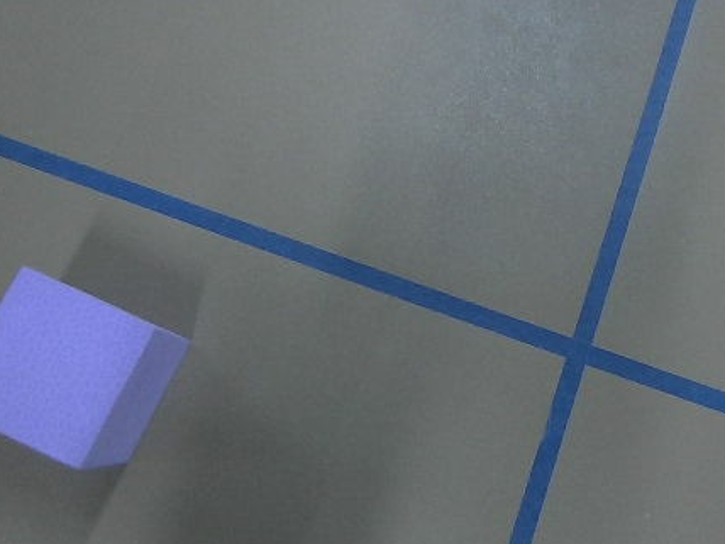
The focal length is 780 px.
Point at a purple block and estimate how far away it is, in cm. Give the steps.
Position in the image: (68, 373)
Endpoints: (29, 446), (101, 302)
Size in pixels = √((101 - 29)² + (446 - 302)²) = 161 px
Actual size ≈ 6.1 cm
Depth = focal length · actual size / size in pixels = 780 · 6.1 / 161 = 29.6 cm
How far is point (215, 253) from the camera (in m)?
0.39
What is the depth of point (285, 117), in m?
0.40
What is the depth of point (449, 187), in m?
0.40
